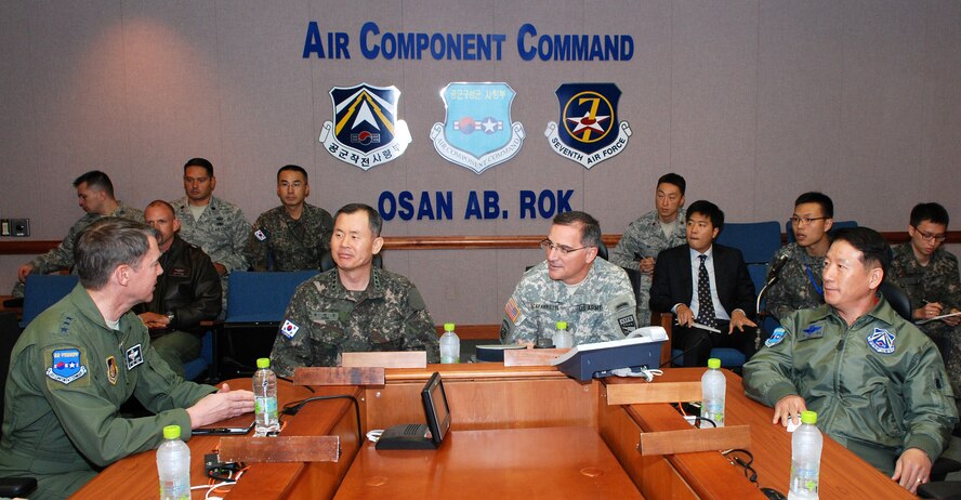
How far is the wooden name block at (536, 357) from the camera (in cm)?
235.0
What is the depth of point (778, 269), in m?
3.51
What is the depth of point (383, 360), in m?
2.38
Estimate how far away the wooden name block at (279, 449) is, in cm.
164.9
